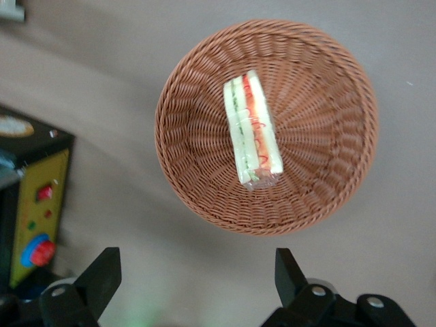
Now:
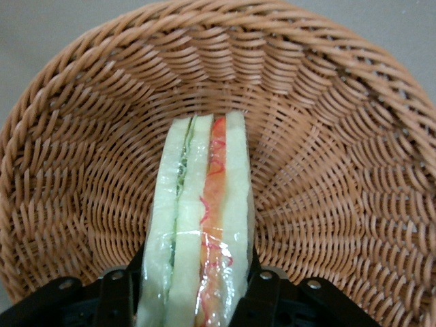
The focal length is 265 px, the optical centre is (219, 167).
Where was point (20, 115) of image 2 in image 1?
[160, 104]
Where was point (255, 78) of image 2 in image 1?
[253, 50]
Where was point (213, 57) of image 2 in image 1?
[231, 49]
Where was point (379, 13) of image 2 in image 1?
out of view
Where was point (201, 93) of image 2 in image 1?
[230, 67]
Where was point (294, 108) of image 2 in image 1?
[277, 58]
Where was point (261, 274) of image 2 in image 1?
on the gripper
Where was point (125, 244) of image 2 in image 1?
[216, 157]
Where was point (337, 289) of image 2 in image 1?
on the gripper
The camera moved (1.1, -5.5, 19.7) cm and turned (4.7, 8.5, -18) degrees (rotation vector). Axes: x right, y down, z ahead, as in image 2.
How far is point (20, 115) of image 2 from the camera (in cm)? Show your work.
Same point in image 1: (160, 104)
Lens distortion: small
Corrected for the turn = (160, 104) rotated by (-4.7, -8.5, 18) degrees = (139, 103)
Parallax in x = 139 - 20 = 119 px
Pixels from centre = 139 - 219 = -80 px
Depth = (focal length · move right - pixels from centre · move ahead) / parallax = (265 · 1.1 - (-80) · 19.7) / 119 = (291.5 - (-1576)) / 119 = 1867.5 / 119 = 15.7 cm
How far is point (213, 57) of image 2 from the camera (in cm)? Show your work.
Same point in image 1: (231, 49)
Lens distortion: small
Corrected for the turn = (231, 49) rotated by (-4.7, -8.5, 18) degrees = (224, 77)
Parallax in y = 77 - 57 = 20 px
Pixels from centre = 77 - 167 = -90 px
Depth = (focal length · move down - pixels from centre · move ahead) / parallax = (265 · (-5.5) - (-90) · 19.7) / 20 = (-1457.5 - (-1773)) / 20 = 315.5 / 20 = 15.8 cm
